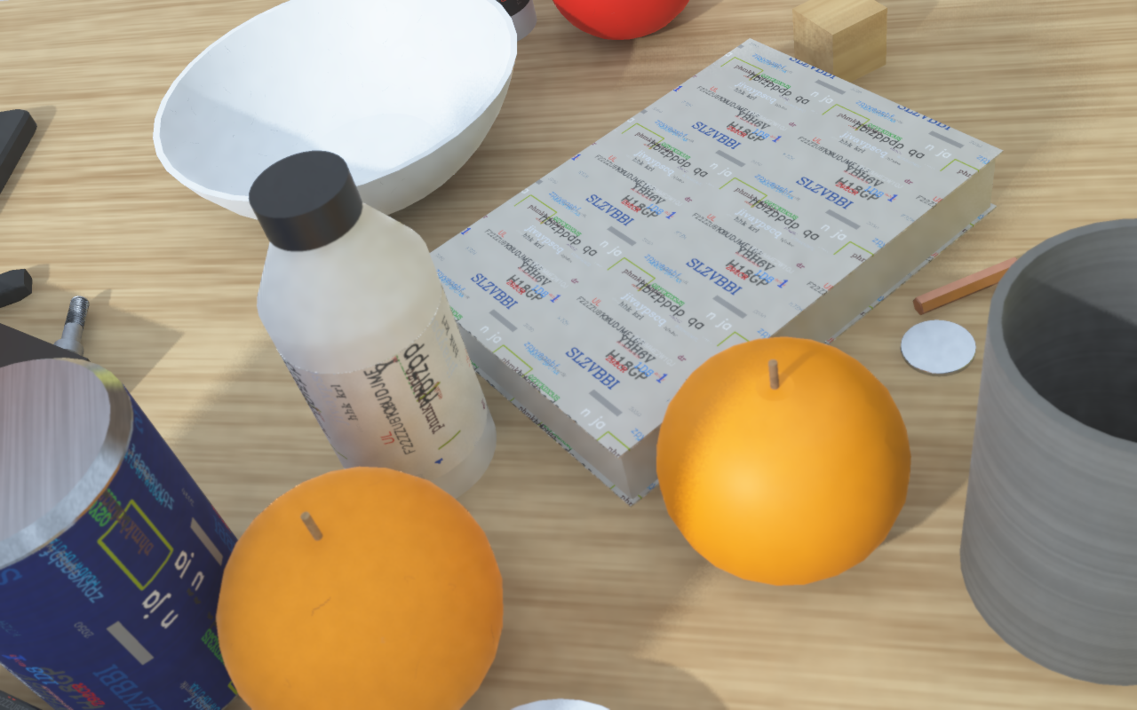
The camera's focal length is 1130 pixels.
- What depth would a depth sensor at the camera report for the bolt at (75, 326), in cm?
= 49.0
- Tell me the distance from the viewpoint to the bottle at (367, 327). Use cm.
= 33.4
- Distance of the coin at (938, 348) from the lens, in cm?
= 40.1
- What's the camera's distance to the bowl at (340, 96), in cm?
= 57.2
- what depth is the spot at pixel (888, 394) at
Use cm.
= 33.2
